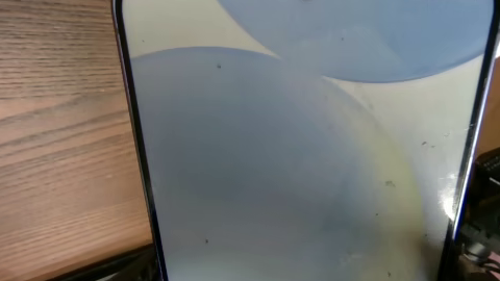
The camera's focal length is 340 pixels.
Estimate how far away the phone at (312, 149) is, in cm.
7.8
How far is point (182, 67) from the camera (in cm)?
7.2
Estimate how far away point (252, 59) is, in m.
0.072
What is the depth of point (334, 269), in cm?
9.1
